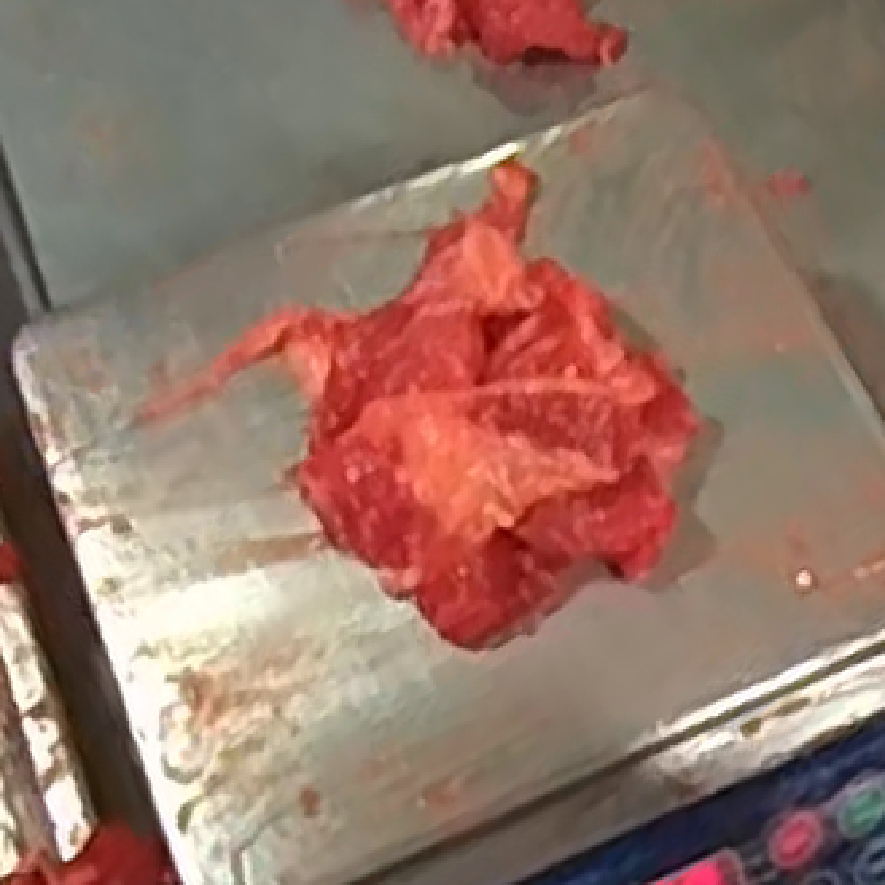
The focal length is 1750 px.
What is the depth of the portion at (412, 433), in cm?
48.0
